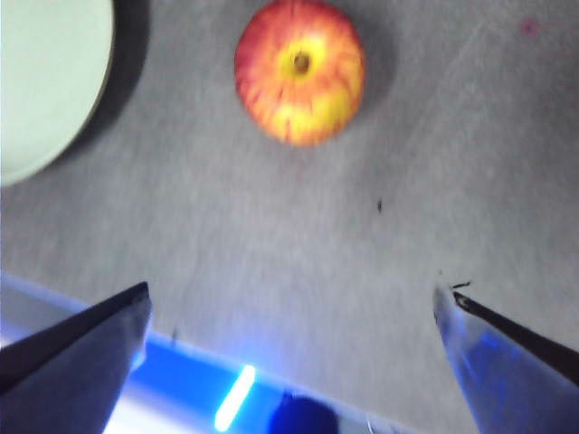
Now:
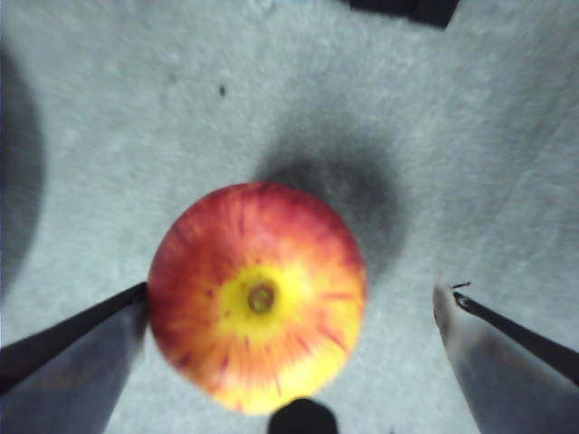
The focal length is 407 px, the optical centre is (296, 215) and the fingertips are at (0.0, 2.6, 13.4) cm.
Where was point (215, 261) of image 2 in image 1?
[277, 32]
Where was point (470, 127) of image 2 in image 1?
out of view
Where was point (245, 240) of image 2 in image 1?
[294, 21]
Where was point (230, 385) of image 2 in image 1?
[283, 108]
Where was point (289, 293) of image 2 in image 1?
[318, 54]
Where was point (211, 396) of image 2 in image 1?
[271, 119]
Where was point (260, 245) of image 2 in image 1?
[302, 23]
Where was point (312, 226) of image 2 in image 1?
[333, 13]
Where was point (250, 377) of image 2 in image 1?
[295, 102]
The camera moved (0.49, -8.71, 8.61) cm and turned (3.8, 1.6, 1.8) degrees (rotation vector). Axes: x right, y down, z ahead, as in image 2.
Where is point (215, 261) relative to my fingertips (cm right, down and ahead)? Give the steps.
Match in image 1: (277, 32)
Lens distortion: small
Corrected for the turn = (277, 32) rotated by (-3.8, -1.6, -1.8) degrees = (261, 64)
Shift in y = 64 - 261 = -197 px
Pixels from centre = 64 - 215 = -151 px
Depth = (focal length * move down - pixels from centre * move ahead) / shift = (407 * (-8.71) - (-151) * 8.61) / (-197) = (-3544.97 - (-1300.11)) / (-197) = -2244.86 / (-197) = 11.4 cm
Right of the camera = (x - centre x) * depth / focal length = (215 - 296) * 11.4 / 407 = -2.3 cm
Down from the camera = (y - centre y) * depth / focal length = (261 - 215) * 11.4 / 407 = 1.3 cm
From the fingertips = (right, down, depth) - fingertips = (-2.3, 1.3, 11.4) - (0.0, 2.6, 13.4) = (-2.3, -1.3, -2.0) cm
Would the fingertips close on that exact spot? no
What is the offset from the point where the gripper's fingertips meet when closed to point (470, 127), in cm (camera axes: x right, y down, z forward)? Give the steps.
Match in image 1: out of view, so can't triangulate
Depth by eye: about 17.0 cm
Right of the camera = (x - centre x) * depth / focal length = (470 - 296) * 17.0 / 407 = 7.3 cm
Down from the camera = (y - centre y) * depth / focal length = (127 - 215) * 17.0 / 407 = -3.7 cm
From the fingertips = (right, down, depth) - fingertips = (7.3, -3.7, 17.0) - (0.0, 2.6, 13.4) = (7.3, -6.3, 3.6) cm
Would the fingertips close on that exact spot? no
